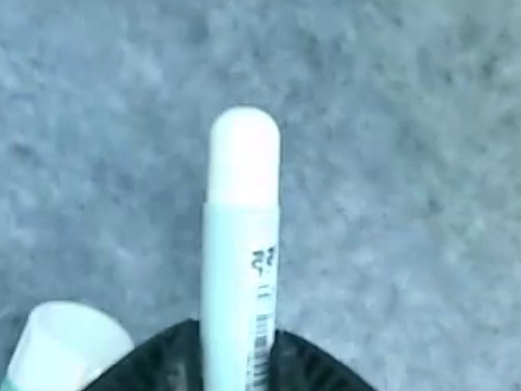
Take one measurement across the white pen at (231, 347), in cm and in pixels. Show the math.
Physical span ≈ 1.2 cm
Edges: (202, 347), (269, 349)
Span in pixels = sqrt((269 - 202)^2 + (349 - 347)^2) = 67 px
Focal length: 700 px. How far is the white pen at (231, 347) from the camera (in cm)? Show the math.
Depth = focal length * physical span / span in pixels = 700 * 1.2 / 67 = 12.5 cm
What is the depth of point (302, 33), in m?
0.13
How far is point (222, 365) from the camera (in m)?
0.12
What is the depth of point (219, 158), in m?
0.12
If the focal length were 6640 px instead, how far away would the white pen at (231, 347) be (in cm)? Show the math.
Depth = focal length * physical span / span in pixels = 6640 * 1.2 / 67 = 118.9 cm
